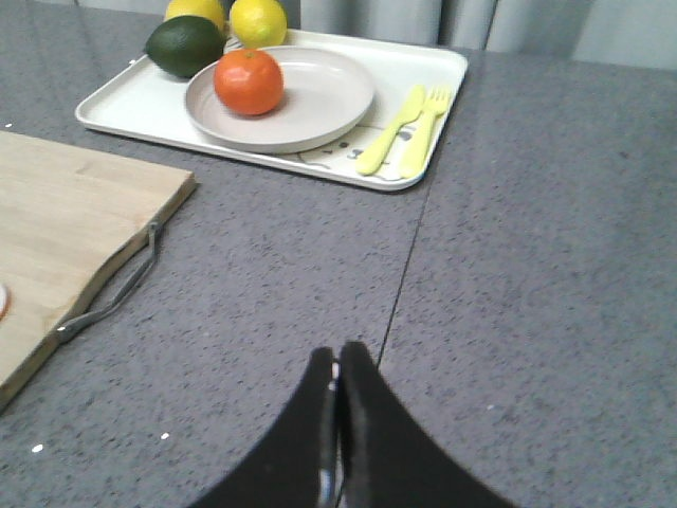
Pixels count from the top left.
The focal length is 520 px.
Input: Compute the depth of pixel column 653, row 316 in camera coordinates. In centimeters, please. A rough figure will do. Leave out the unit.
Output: 37
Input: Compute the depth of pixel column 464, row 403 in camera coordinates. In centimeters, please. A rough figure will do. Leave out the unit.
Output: 32
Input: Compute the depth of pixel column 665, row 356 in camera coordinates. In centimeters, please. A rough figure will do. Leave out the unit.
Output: 35
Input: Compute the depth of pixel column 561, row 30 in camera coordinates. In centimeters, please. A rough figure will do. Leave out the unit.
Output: 66
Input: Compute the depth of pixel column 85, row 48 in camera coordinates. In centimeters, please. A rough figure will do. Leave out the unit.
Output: 70
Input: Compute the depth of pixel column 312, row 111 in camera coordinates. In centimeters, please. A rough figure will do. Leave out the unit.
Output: 57
